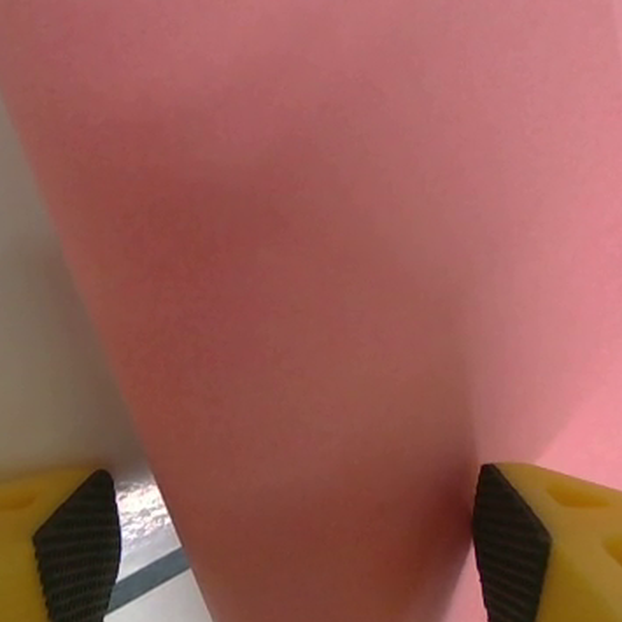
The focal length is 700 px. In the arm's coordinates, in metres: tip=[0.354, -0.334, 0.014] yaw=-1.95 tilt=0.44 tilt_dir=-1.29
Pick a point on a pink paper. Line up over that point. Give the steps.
Pink paper: pixel (312, 56)
Going straight down, the gripper lands at: (289, 486)
Gap right in the image ~ 0.003 m
Gap up in the image ~ 0.057 m
Image right, in the arm's axes = (cos(yaw), sin(yaw)) = (cos(-1.95), sin(-1.95)) = (-0.370, -0.929)
Image up, in the arm's axes = (-sin(yaw), cos(yaw)) = (0.929, -0.370)
Move = gap right * image right + gap up * image up = 0.003 * (-0.370, -0.929) + 0.057 * (0.929, -0.370) = (0.052, -0.024) m
Target = tip + move = (0.354, -0.334) + (0.052, -0.024) = (0.406, -0.358) m
Length of the move = sqrt(0.052**2 + (-0.024)**2) = 0.057 m
Lined up before moving (within 0.02 m)? 0.057 >= 0.02, so no
